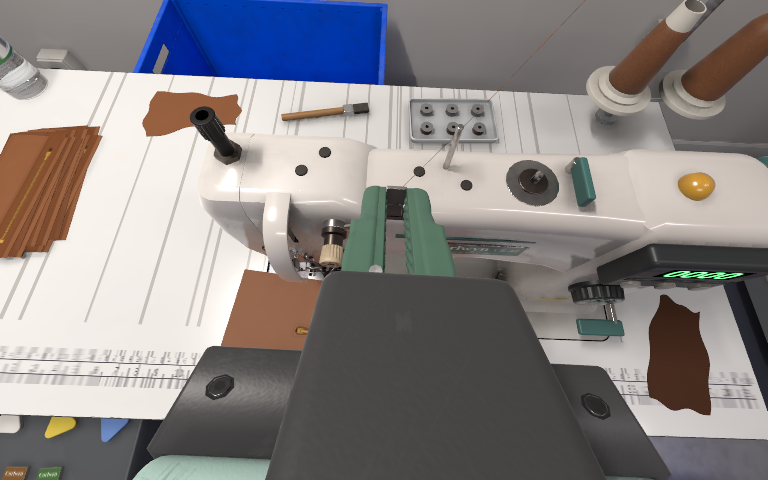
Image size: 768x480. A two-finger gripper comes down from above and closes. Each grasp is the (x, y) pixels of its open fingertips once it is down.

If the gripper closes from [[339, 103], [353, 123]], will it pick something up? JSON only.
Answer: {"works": true}

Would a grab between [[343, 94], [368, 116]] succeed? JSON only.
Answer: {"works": false, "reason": "slips"}

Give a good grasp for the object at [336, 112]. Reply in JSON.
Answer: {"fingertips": [[337, 99], [337, 126]]}

